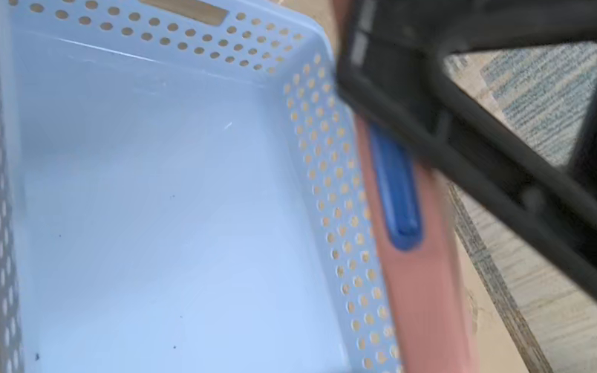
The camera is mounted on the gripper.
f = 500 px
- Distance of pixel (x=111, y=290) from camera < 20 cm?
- no
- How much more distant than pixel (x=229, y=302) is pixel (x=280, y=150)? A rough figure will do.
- around 10 cm
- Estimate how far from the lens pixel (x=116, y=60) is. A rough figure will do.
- around 40 cm
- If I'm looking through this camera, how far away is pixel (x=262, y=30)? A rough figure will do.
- around 42 cm
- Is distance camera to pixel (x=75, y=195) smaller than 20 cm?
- no
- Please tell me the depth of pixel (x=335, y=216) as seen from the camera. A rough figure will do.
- around 43 cm
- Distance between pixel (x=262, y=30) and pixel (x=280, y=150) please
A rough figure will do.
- around 10 cm
